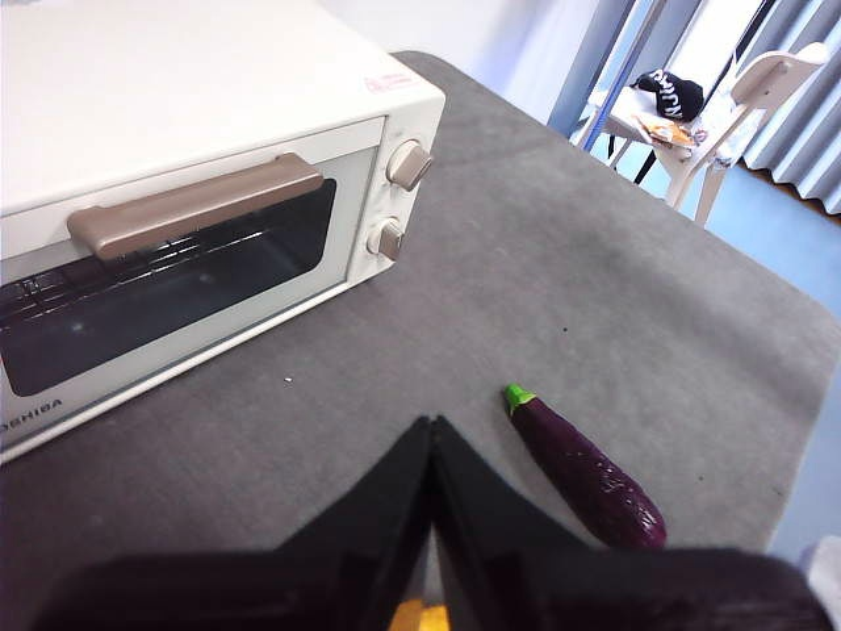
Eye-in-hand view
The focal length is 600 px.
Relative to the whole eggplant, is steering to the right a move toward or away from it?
toward
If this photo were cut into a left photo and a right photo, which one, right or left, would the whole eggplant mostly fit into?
right
